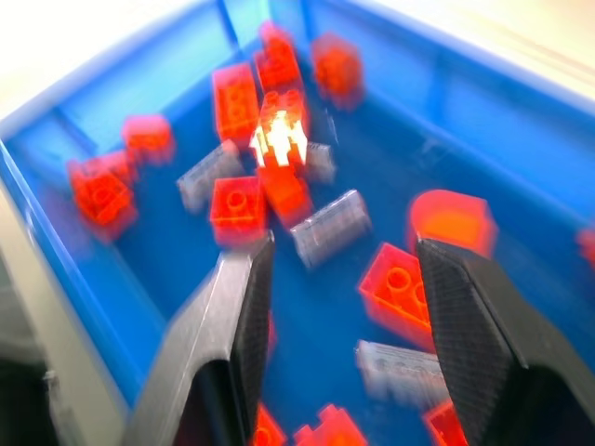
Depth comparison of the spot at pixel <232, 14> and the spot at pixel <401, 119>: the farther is the spot at pixel <232, 14>.
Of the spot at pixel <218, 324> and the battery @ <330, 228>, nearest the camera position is the spot at pixel <218, 324>.
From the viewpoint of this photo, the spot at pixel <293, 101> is 24.1 cm away.
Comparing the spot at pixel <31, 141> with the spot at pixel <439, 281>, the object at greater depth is the spot at pixel <31, 141>.
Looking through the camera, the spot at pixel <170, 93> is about 26.6 cm away.
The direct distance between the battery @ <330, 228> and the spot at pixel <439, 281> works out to 11.1 cm.
